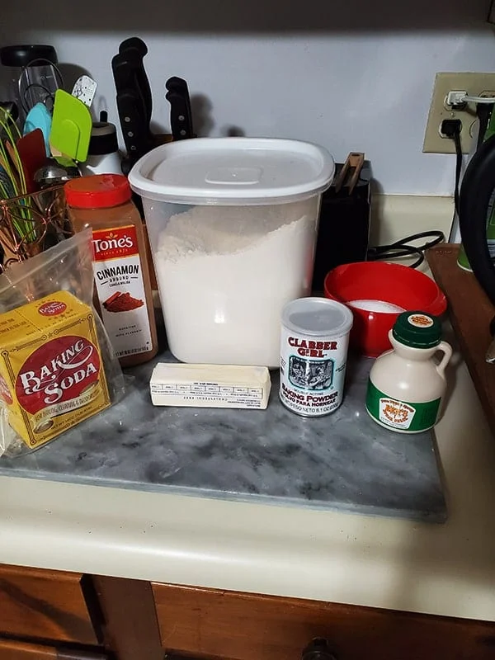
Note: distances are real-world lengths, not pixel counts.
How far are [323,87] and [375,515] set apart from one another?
0.64 metres

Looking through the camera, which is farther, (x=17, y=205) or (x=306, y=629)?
(x=17, y=205)

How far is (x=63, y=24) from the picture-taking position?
0.84 m

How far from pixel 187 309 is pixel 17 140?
0.30 m

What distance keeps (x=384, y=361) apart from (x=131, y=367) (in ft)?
1.02

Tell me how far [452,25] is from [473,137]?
0.16 metres

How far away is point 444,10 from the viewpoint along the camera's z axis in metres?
0.79

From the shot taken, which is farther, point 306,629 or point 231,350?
point 231,350

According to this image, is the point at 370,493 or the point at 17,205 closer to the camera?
the point at 370,493

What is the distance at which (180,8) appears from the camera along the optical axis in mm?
818

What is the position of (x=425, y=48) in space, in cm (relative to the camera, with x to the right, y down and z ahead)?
(26, -41, 82)

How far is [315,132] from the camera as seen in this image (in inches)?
35.3

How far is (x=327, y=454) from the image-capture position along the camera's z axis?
579mm

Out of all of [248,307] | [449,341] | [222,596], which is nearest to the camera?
[222,596]

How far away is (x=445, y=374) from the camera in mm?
688

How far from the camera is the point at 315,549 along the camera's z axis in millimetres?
500

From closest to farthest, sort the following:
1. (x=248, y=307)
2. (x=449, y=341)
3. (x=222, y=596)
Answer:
(x=222, y=596), (x=248, y=307), (x=449, y=341)

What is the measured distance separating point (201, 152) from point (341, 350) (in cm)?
30

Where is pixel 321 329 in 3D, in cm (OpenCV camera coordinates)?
(8, 0, 58)

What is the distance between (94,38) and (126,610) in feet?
2.57

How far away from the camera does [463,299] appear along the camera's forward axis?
0.76 m

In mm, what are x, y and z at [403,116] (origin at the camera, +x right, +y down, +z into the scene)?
(240, -329, 871)

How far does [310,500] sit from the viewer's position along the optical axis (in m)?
0.53
